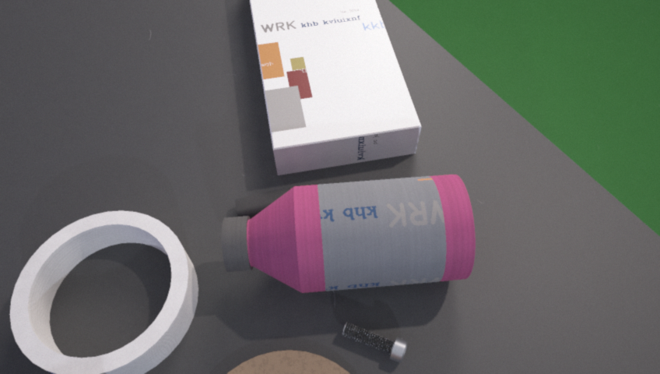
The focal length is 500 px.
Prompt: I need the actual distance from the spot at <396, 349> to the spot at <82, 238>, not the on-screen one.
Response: 191 millimeters

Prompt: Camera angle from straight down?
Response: 33°

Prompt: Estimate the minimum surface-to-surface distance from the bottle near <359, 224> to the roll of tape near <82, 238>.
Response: 22 millimeters

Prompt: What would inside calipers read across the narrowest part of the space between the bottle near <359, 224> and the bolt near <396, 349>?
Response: 18 millimeters

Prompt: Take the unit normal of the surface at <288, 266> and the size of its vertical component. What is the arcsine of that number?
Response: 26°

